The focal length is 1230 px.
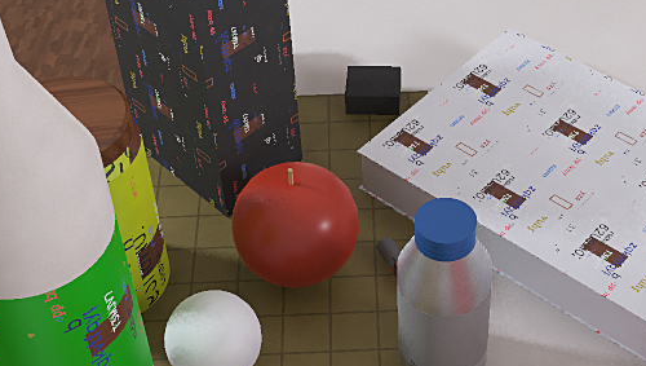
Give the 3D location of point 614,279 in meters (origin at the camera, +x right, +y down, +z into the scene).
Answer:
(0.156, 0.052, 0.648)

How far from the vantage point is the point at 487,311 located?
24.24 inches

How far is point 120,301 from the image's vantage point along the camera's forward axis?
21.66 inches

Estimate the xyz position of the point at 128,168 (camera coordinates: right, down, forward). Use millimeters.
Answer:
(-97, -7, 620)

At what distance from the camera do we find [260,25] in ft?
2.202

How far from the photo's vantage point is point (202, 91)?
673 mm

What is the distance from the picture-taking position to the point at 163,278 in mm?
691

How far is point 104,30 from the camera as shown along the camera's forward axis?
2042 mm

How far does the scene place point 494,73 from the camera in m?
0.773

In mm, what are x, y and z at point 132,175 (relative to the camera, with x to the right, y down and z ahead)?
(-96, -4, 625)

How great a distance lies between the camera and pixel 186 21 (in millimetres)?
643

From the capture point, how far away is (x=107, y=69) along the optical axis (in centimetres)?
197.1
